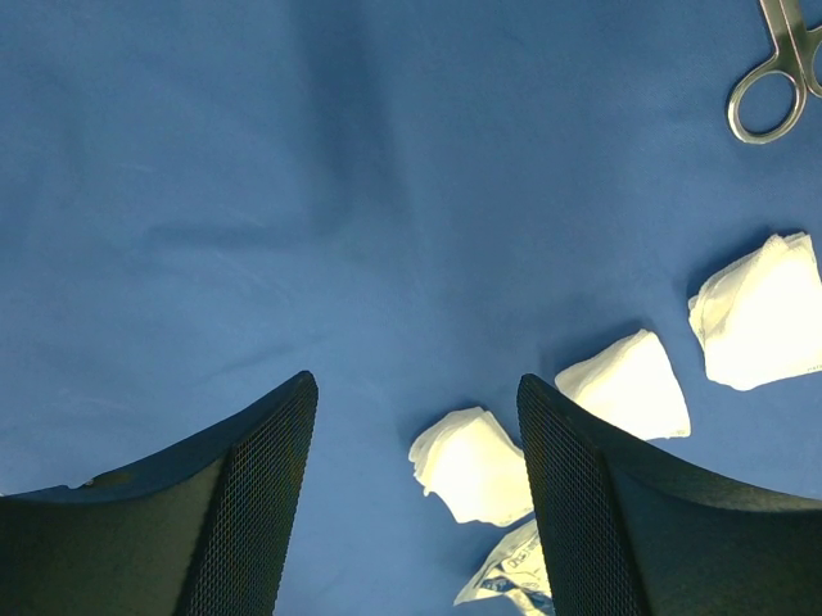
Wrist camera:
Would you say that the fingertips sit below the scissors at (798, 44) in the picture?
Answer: Yes.
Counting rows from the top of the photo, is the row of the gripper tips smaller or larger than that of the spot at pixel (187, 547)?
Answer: The row number is smaller for the gripper tips.
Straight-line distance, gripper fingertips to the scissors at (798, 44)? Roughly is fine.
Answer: I'd put it at 7 inches.
